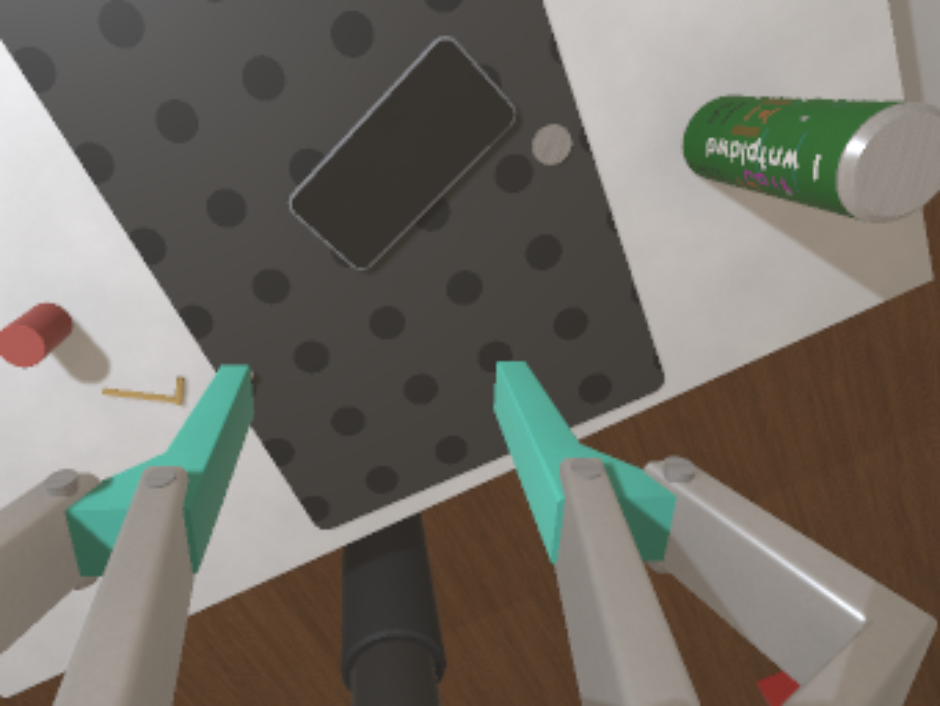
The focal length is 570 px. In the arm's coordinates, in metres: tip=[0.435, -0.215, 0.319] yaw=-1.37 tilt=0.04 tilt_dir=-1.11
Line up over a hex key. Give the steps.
Hex key: at (147, 395)
Spot straight below the gripper: (358, 194)
Error right in the image ~ -0.151 m
Error up in the image ~ -0.143 m
Image right, in the arm's axes = (cos(yaw), sin(yaw)) = (cos(-1.37), sin(-1.37)) = (0.199, -0.980)
Image up, in the arm's axes = (-sin(yaw), cos(yaw)) = (0.980, 0.199)
Move = error right * image right + error up * image up = -0.151 * (0.199, -0.980) + (-0.143) * (0.980, 0.199) = (-0.170, 0.120) m
New position = tip + move = (0.435, -0.215) + (-0.170, 0.120) = (0.265, -0.095) m
Distance to move = sqrt((-0.170)**2 + 0.120**2) = 0.208 m
Lined up before moving (within 0.02 m)? 0.208 >= 0.02, so no
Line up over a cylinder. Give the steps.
Cylinder: at (34, 335)
Spot straight below the gripper: (358, 194)
Error right in the image ~ -0.198 m
Error up in the image ~ -0.079 m
Image right, in the arm's axes = (cos(yaw), sin(yaw)) = (cos(-1.37), sin(-1.37)) = (0.199, -0.980)
Image up, in the arm's axes = (-sin(yaw), cos(yaw)) = (0.980, 0.199)
Move = error right * image right + error up * image up = -0.198 * (0.199, -0.980) + (-0.079) * (0.980, 0.199) = (-0.117, 0.178) m
New position = tip + move = (0.435, -0.215) + (-0.117, 0.178) = (0.318, -0.037) m
Distance to move = sqrt((-0.117)**2 + 0.178**2) = 0.213 m
Lined up before moving (within 0.02 m)? 0.213 >= 0.02, so no
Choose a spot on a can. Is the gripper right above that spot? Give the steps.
Can: at (825, 153)
Spot straight below the gripper: (358, 194)
Error right in the image ~ 0.211 m
Error up in the image ~ 0.037 m
Image right, in the arm's axes = (cos(yaw), sin(yaw)) = (cos(-1.37), sin(-1.37)) = (0.199, -0.980)
Image up, in the arm's axes = (-sin(yaw), cos(yaw)) = (0.980, 0.199)
Move = error right * image right + error up * image up = 0.211 * (0.199, -0.980) + 0.037 * (0.980, 0.199) = (0.078, -0.199) m
New position = tip + move = (0.435, -0.215) + (0.078, -0.199) = (0.513, -0.414) m
Distance to move = sqrt(0.078**2 + (-0.199)**2) = 0.214 m
Lined up (within 0.02 m)? 0.214 >= 0.02, so no
